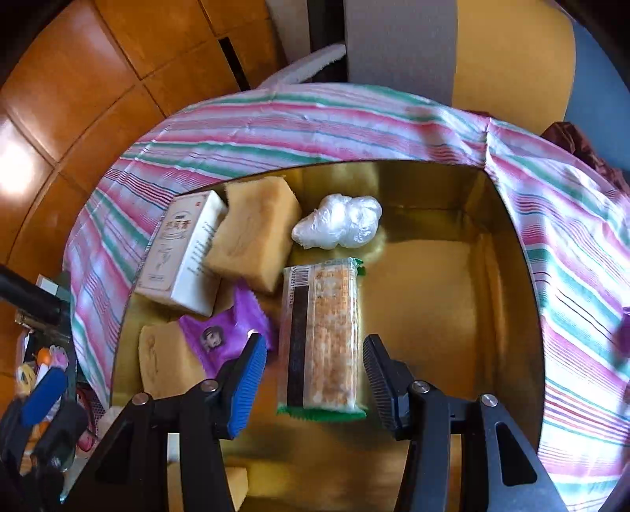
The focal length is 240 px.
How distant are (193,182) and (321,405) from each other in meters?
0.31

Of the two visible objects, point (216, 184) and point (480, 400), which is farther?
point (216, 184)

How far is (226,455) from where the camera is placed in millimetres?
138

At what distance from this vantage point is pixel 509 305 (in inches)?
4.62

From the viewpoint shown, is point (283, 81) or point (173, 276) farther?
point (283, 81)

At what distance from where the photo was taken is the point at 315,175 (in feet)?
0.56

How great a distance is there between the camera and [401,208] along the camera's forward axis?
0.18 m

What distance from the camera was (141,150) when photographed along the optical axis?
0.44 m

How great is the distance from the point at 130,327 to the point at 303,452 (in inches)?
6.44

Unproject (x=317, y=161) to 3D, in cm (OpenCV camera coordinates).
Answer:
(0.4, -12.3, 24.1)

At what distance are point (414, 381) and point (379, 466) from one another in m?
0.09

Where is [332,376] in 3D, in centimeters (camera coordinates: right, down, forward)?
(1.1, 5.7, 12.7)

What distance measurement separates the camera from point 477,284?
148 mm

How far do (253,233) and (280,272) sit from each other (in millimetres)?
34

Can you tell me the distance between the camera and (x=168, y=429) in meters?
0.06

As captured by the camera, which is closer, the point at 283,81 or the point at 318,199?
the point at 318,199

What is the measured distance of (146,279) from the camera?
0.16 m
